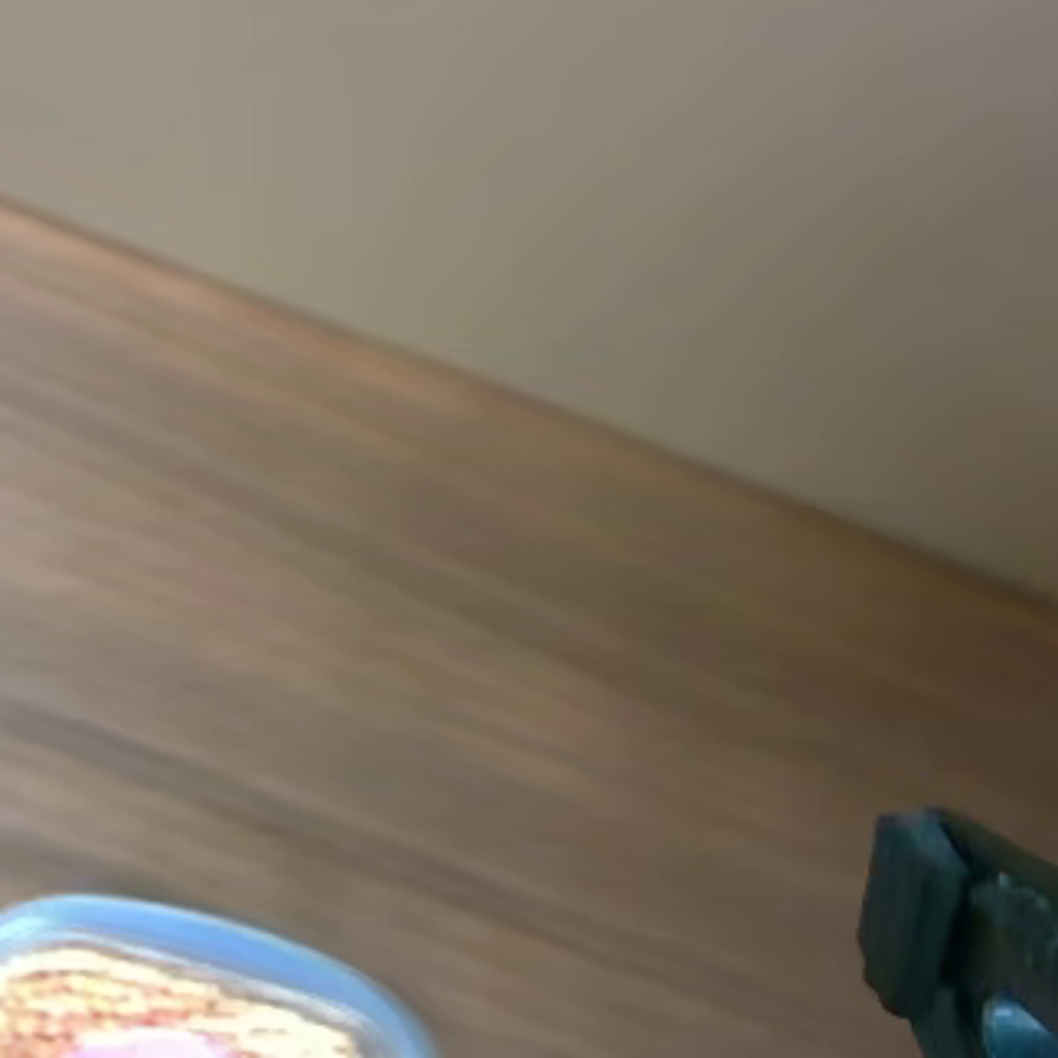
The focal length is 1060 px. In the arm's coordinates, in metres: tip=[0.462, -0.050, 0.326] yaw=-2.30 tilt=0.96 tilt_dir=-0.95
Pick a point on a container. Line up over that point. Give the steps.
Container: at (31, 964)
Spot straight below the gripper: (111, 981)
Error right in the picture: about -0.026 m
Error up in the picture: about 0.004 m
Picture right, in the arm's axes = (cos(yaw), sin(yaw)) = (cos(-2.30), sin(-2.30)) = (-0.666, -0.746)
Picture up, in the arm's axes = (-sin(yaw), cos(yaw)) = (0.746, -0.666)
Move = error right * picture right + error up * picture up = -0.026 * (-0.666, -0.746) + 0.004 * (0.746, -0.666) = (0.020, 0.017) m
Target = tip + move = (0.462, -0.050) + (0.020, 0.017) = (0.482, -0.033) m
Distance to move = sqrt(0.020^2 + 0.017^2) = 0.026 m
Lined up before moving (within 0.02 m)? 0.026 >= 0.02, so no
